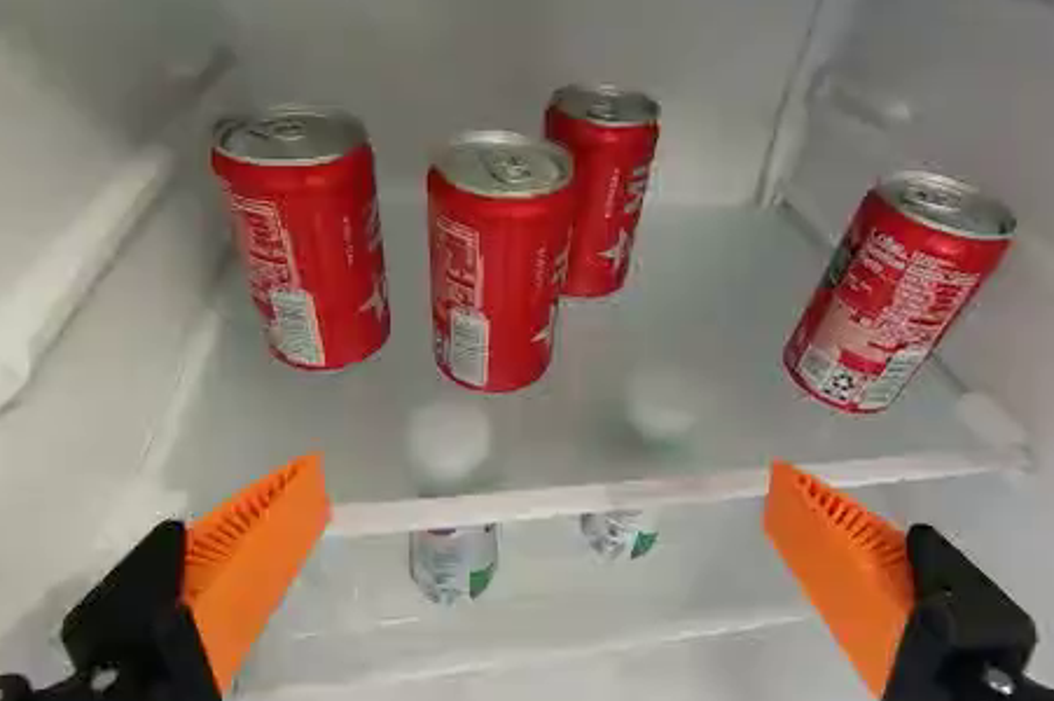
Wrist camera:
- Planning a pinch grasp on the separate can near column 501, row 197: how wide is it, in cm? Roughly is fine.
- Probably around 5 centimetres.
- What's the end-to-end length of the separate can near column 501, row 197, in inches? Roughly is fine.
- Somewhere around 4 inches.
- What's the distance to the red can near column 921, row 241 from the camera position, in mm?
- Estimated at 215 millimetres.
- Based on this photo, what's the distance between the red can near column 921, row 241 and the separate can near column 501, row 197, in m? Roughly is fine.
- ~0.16 metres
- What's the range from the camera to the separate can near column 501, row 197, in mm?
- The separate can near column 501, row 197 sits about 193 millimetres away.
